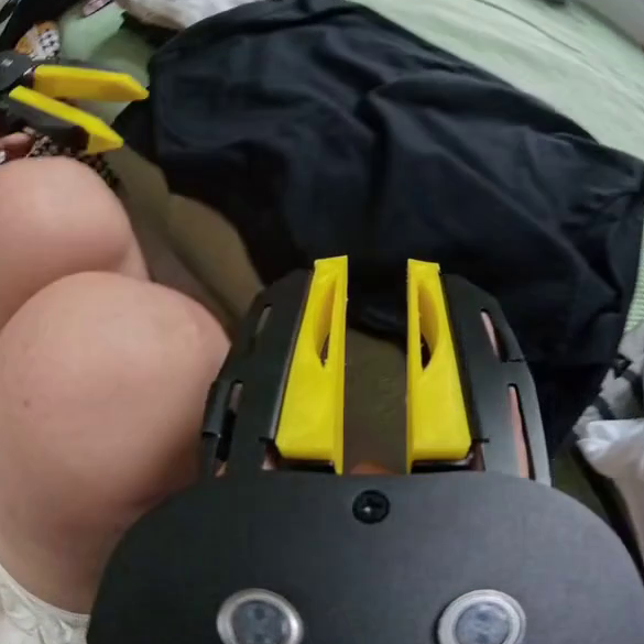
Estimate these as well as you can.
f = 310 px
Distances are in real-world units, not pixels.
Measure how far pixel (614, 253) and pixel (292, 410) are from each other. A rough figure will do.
approximately 29 centimetres

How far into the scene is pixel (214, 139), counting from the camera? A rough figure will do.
approximately 24 centimetres

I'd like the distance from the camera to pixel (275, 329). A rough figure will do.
approximately 9 centimetres

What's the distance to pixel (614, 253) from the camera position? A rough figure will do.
approximately 18 centimetres

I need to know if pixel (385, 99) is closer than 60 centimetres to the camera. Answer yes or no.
yes

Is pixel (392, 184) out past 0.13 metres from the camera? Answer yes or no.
yes

